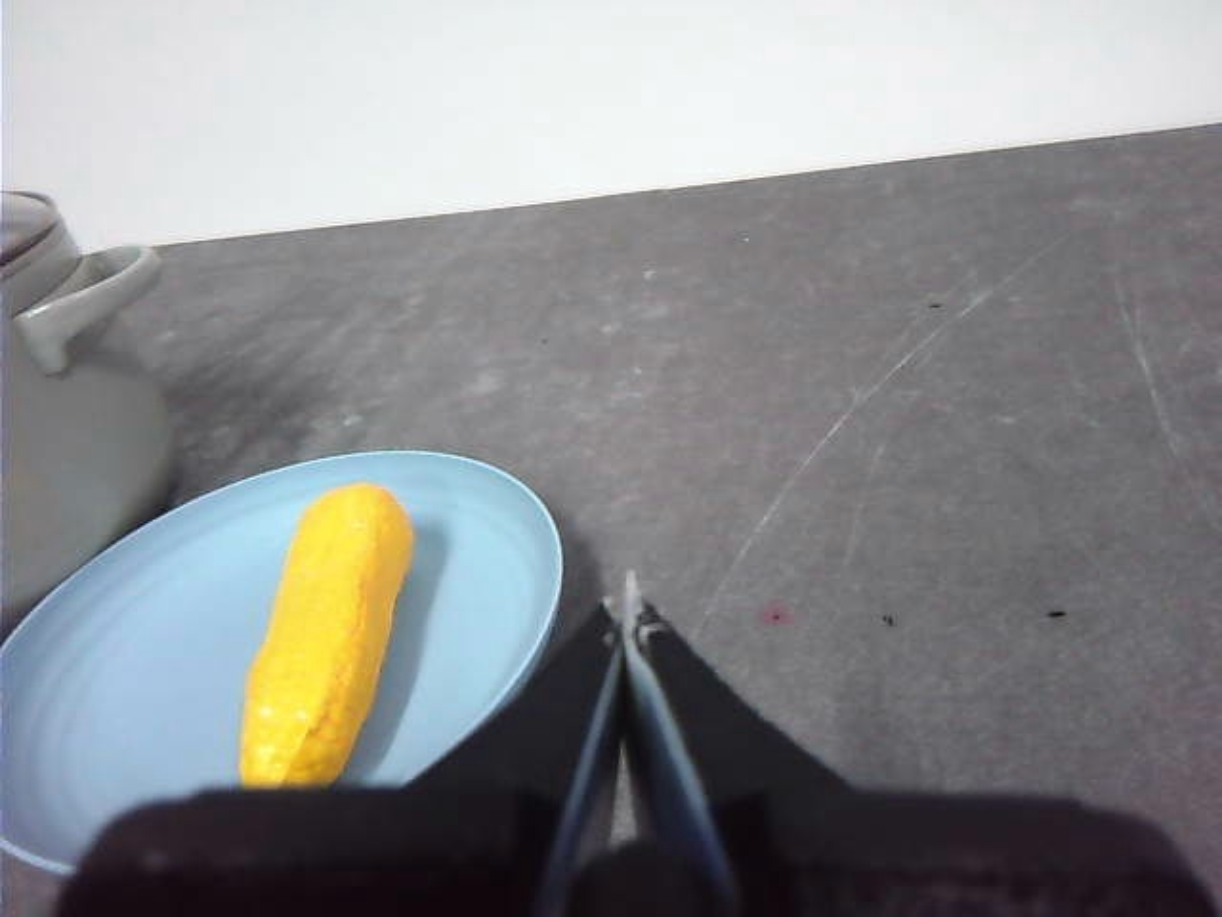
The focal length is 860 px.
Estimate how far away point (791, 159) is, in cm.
71.0
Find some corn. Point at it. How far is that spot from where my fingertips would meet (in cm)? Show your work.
Where the fingertips would meet: pixel (625, 621), depth ≈ 13.4 cm
Corn: pixel (327, 629), depth ≈ 27.0 cm
Ahead = object depth - fingertip depth = 27.0 - 13.4 = 13.6 cm
Right of the fingertips ≈ -9.3 cm
Down from the fingertips ≈ 2.9 cm
Total distance = √(ahead² + right² + down²) = √(13.6² + (-9.3)² + 2.9²) = 16.7 cm
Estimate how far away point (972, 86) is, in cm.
66.2
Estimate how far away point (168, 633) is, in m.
0.330
